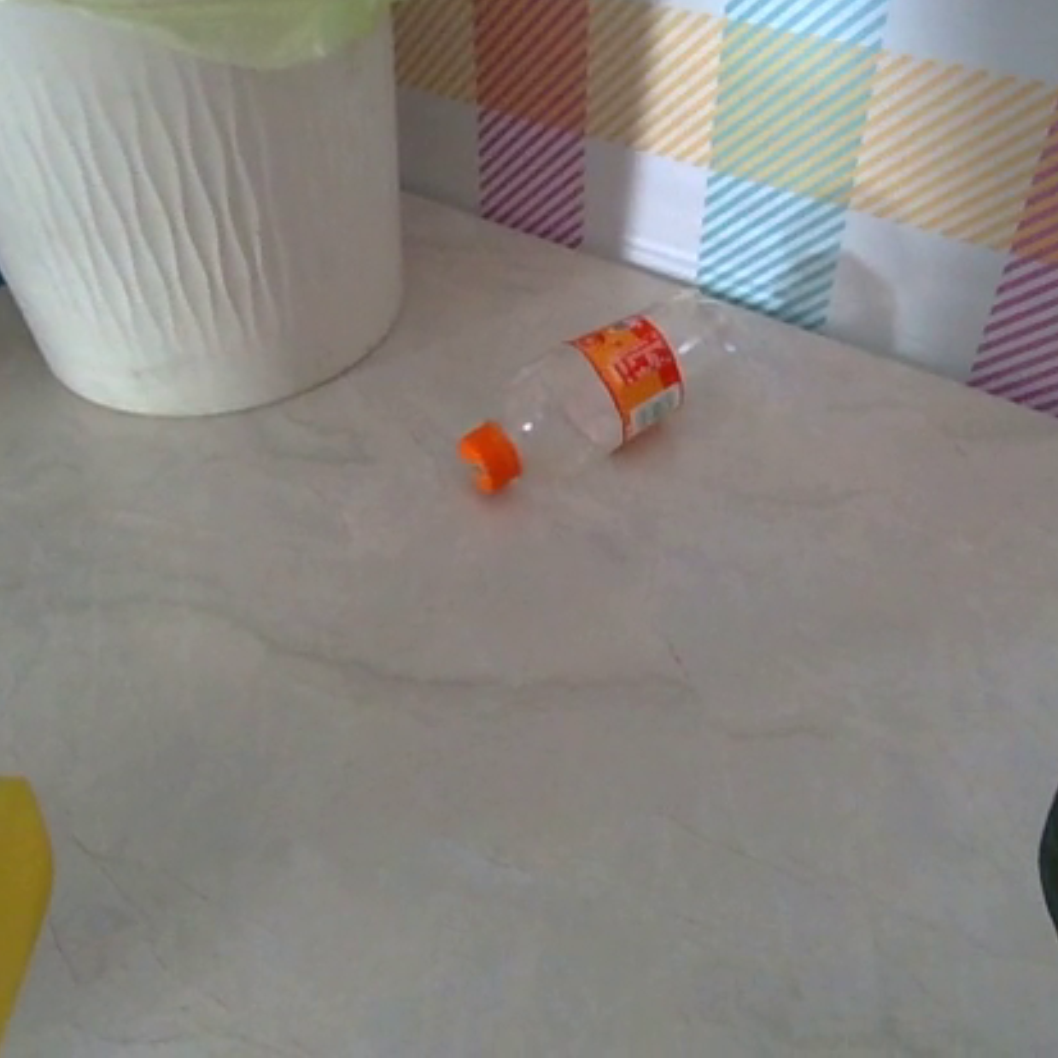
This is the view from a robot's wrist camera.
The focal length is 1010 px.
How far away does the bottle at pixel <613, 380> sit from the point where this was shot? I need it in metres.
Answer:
0.491 m
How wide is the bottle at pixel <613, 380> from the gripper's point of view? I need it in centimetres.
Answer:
5.7 cm
